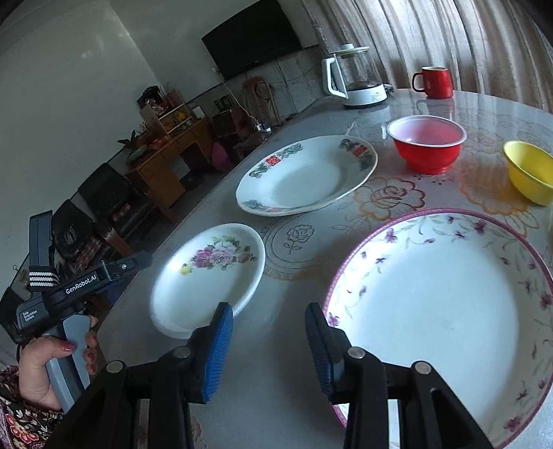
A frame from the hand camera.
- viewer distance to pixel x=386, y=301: 16.1 cm
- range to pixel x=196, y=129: 268.3 cm
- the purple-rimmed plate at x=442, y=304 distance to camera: 13.6 cm
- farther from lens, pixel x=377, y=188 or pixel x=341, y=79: Pixel x=341, y=79
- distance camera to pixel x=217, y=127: 256.0 cm
